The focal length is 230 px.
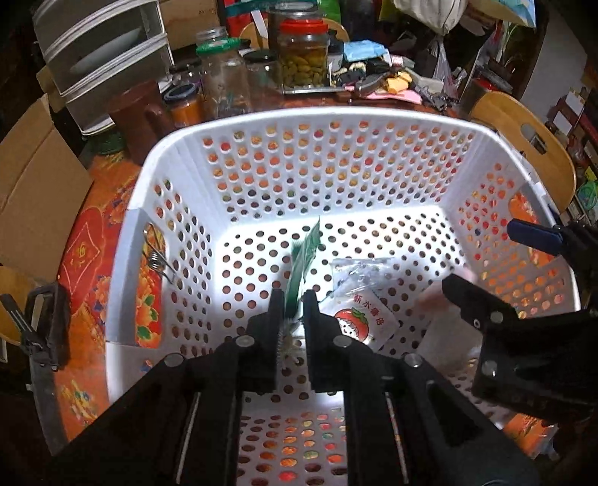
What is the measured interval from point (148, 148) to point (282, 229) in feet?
0.77

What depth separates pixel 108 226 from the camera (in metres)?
0.24

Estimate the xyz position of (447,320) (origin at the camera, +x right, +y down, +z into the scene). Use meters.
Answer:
(0.141, 0.074, 0.178)

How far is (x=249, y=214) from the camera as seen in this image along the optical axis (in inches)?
8.47

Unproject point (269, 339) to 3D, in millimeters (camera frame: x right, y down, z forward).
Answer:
(-11, 37, 83)

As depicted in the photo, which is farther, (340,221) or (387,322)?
(340,221)

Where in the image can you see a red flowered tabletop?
(91, 262)

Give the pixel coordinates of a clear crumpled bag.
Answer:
(358,273)

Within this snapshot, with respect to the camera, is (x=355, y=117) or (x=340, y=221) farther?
(x=340, y=221)

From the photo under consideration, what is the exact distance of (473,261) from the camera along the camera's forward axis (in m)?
0.20

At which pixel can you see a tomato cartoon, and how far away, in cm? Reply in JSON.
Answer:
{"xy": [355, 319], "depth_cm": 18.2}

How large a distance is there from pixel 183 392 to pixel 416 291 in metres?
0.20

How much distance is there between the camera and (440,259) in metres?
0.21

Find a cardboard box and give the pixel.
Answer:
(31, 194)

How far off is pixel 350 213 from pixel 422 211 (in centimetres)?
8.9

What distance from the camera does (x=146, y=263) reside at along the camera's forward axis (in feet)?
0.34

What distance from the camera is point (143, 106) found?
8.21 inches

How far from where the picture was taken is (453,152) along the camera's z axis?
176 millimetres

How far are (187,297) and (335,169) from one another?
0.502 feet

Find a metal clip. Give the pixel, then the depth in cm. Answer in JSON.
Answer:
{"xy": [157, 258], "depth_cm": 11.6}

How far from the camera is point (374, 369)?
6.4cm

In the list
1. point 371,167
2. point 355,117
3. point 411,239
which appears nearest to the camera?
point 355,117

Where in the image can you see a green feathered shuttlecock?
(304, 258)
